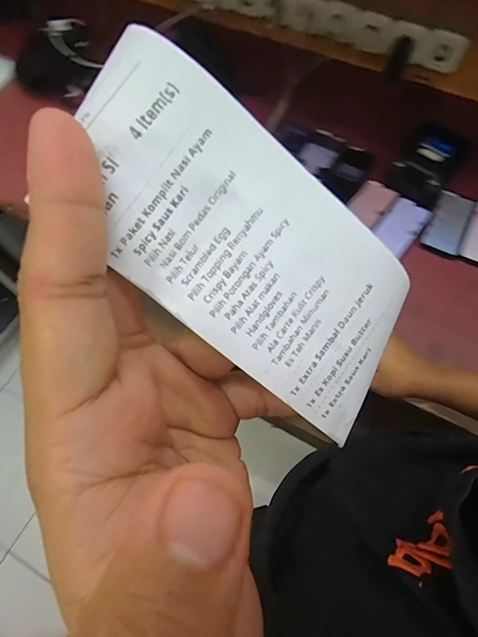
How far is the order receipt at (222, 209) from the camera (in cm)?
10.8
